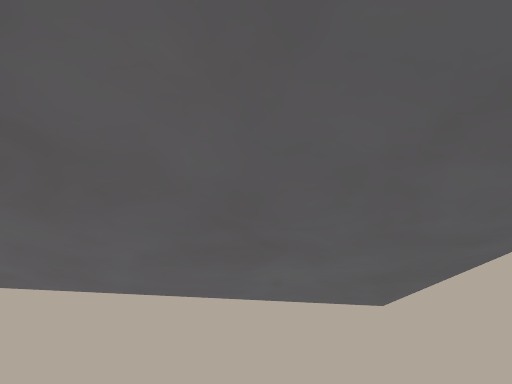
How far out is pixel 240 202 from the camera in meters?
0.809

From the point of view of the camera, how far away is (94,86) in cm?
50.6

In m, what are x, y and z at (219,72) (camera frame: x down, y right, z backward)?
(-0.164, -0.050, -0.486)

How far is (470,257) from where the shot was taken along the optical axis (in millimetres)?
1142

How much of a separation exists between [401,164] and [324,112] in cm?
22.6

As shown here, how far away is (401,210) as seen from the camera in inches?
33.48

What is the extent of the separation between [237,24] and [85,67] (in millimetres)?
217

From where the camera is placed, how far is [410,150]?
0.644 m

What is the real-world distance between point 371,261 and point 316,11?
929mm

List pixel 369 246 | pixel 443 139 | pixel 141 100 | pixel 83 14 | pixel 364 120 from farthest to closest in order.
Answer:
pixel 369 246, pixel 443 139, pixel 364 120, pixel 141 100, pixel 83 14

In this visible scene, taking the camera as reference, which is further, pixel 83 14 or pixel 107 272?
pixel 107 272

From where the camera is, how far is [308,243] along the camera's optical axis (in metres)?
1.027

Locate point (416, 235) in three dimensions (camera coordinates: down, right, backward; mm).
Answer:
(121, 447, -983)

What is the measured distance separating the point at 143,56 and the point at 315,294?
4.278 ft

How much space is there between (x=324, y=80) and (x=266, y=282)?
1008 millimetres

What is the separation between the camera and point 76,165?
0.676 m

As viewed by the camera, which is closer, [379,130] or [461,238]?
[379,130]

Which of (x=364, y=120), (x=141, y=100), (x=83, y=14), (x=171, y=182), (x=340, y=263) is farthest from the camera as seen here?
(x=340, y=263)

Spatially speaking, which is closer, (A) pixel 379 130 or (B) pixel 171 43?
(B) pixel 171 43

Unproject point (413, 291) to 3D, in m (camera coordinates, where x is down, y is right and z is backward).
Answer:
(0.424, 0.671, -1.504)

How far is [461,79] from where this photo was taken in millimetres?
500

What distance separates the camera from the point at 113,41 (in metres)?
0.443

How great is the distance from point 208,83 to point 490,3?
0.355 metres
